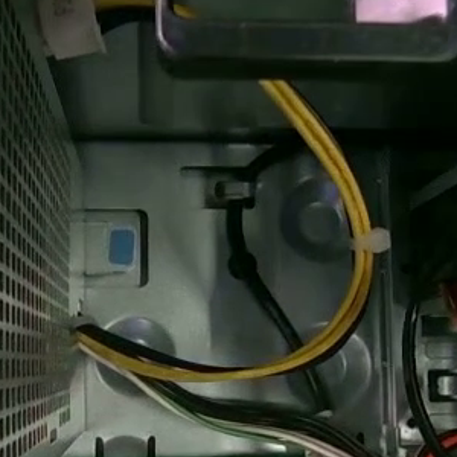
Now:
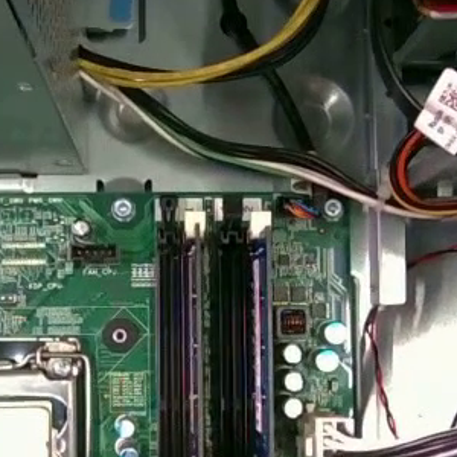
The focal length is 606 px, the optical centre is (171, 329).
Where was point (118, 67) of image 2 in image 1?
[123, 351]
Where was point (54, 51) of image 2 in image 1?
[55, 408]
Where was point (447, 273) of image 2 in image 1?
out of view
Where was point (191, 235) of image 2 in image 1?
out of view
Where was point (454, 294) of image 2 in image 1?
out of view
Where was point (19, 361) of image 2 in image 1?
out of view
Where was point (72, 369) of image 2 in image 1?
out of view
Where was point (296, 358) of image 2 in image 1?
out of view
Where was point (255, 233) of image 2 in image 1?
out of view
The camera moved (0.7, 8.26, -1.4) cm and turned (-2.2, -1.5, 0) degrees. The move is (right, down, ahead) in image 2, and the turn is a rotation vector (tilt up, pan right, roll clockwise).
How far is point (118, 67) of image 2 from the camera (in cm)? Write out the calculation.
Same point in image 1: (123, 351)
Lens distortion: small
With the camera's turn undone = (123, 351) rotated by (2.2, 1.5, 0) degrees = (139, 328)
Shift in y = 328 − 67 = 261 px
Pixels from centre = 328 − 329 = -1 px
Depth = (focal length × move down − pixels from centre × move ahead) / shift = (606 × 8.26 − (-1) × (-1.4)) / 261 = (5005.56 − 1.4) / 261 = 5004.16 / 261 = 19.2 cm
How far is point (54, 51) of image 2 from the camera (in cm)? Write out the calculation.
Same point in image 1: (55, 408)
Lens distortion: small
With the camera's turn undone = (55, 408) rotated by (2.2, 1.5, 0) degrees = (72, 384)
Shift in y = 384 − 51 = 333 px
Pixels from centre = 384 − 329 = 55 px
Depth = (focal length × move down − pixels from centre × move ahead) / shift = (606 × 8.26 − 55 × (-1.4)) / 333 = (5005.56 − (-77)) / 333 = 5082.56 / 333 = 15.3 cm
